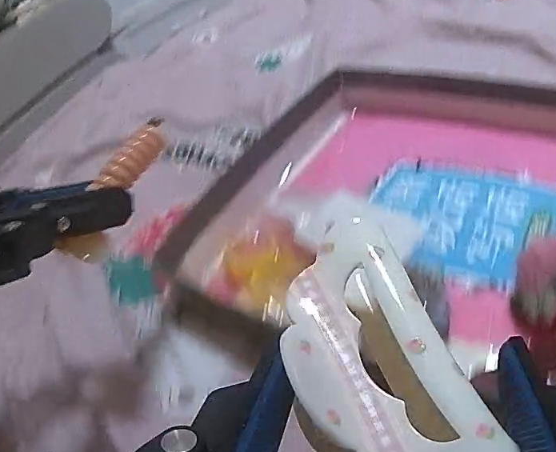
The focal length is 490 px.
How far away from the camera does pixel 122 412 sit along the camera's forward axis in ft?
0.834

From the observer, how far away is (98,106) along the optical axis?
1.874 ft

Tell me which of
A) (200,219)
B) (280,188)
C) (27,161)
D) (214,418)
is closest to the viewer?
(214,418)

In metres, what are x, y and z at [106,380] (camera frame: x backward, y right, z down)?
(-0.274, -0.107, 0.090)

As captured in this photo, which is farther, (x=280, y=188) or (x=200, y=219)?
(x=280, y=188)

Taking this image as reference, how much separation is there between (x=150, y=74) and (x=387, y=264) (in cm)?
54.6

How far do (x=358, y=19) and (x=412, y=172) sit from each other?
0.964 ft

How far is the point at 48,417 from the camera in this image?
269 millimetres

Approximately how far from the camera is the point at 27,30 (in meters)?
1.075

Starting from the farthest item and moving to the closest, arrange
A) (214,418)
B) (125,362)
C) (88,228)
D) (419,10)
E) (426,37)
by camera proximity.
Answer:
(419,10), (426,37), (125,362), (88,228), (214,418)

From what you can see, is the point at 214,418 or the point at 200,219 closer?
the point at 214,418

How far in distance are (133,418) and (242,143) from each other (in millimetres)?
240

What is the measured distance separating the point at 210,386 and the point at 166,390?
2.7 centimetres

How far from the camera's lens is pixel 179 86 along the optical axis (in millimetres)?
535

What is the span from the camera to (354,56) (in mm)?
460

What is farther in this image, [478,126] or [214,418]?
[478,126]

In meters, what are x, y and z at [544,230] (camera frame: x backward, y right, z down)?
(-0.246, 0.148, 0.003)

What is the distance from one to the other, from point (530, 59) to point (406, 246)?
0.261 metres

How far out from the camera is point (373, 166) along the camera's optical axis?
34.1 centimetres

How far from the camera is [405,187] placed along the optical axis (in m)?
0.312

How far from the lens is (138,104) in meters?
0.534

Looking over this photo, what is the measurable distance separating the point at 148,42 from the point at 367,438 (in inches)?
59.35

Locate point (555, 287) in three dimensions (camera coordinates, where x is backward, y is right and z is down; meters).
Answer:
(-0.193, 0.123, 0.028)
